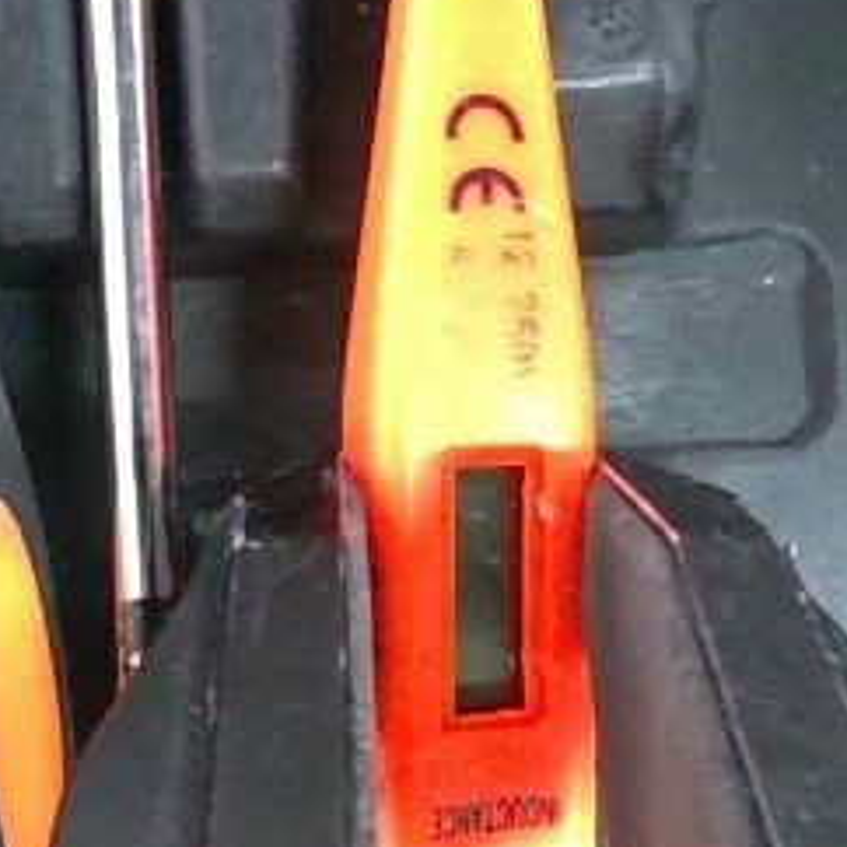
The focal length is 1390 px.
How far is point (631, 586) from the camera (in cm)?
8.5
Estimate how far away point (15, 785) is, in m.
0.097
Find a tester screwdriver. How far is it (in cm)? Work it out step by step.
Pixel: (470, 351)
Opposite edges: (344, 462), (596, 462)
Size in the image = 596 - 344 = 252 px
Real size: about 1.7 cm
Distance from the camera = focal length * real size / size in the image = 1390 * 1.7 / 252 = 9.4 cm
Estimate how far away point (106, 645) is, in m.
0.109
